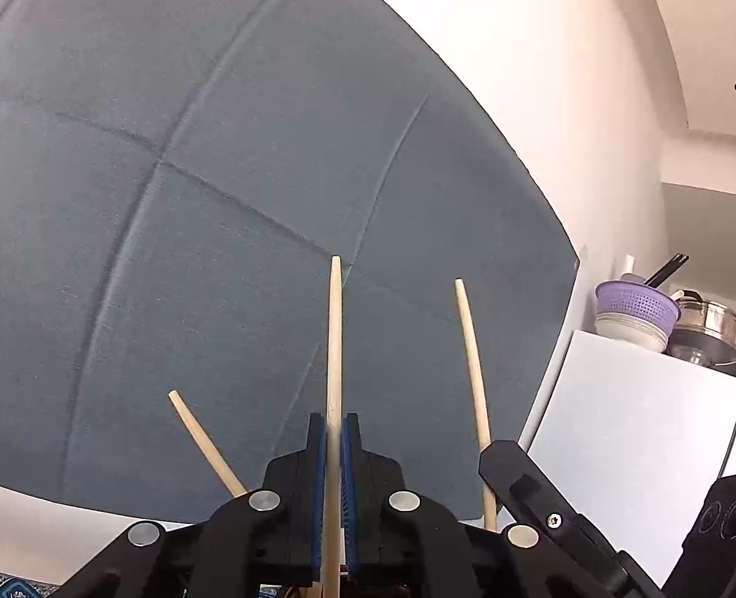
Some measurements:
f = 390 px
Figure out the depth difference between the surface at (x=538, y=309) and the closer surface at (x=17, y=183)
(in m)
Answer:
Taking the surface at (x=17, y=183) as the reference, the surface at (x=538, y=309) is farther away by 0.505m.
Figure out the depth difference between the surface at (x=448, y=448) and the closer surface at (x=430, y=13)
(in m)
Answer:
Taking the surface at (x=430, y=13) as the reference, the surface at (x=448, y=448) is farther away by 0.170m.
Does the surface at (x=133, y=430) appear deeper in the image than the surface at (x=101, y=37)?
Answer:
Yes.
Quick one: depth of the surface at (x=123, y=161), in m?
Answer:
Measured from the camera, the surface at (x=123, y=161) is 0.231m away.
I want to know how far the surface at (x=17, y=183) is from the surface at (x=430, y=13). (in m)
Answer:
The actual distance between the surface at (x=17, y=183) and the surface at (x=430, y=13) is close to 0.488m.
what is distance between the surface at (x=101, y=37) and the surface at (x=133, y=430)
(in m)
Answer:
Measured in 3D, the distance from the surface at (x=101, y=37) to the surface at (x=133, y=430) is 0.327m.
